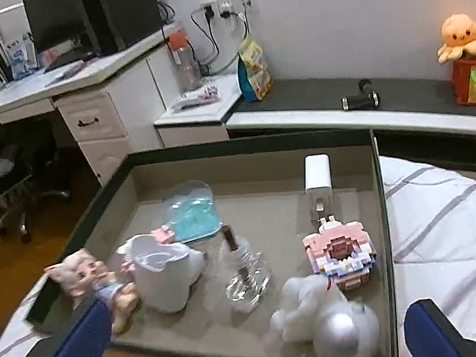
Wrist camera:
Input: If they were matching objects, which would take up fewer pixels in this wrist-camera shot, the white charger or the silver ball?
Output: the white charger
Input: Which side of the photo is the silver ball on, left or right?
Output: right
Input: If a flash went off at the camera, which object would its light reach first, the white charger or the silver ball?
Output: the silver ball
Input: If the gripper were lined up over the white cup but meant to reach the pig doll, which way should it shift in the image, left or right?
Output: left
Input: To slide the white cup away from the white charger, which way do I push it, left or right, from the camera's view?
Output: left
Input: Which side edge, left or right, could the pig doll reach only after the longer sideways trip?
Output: right
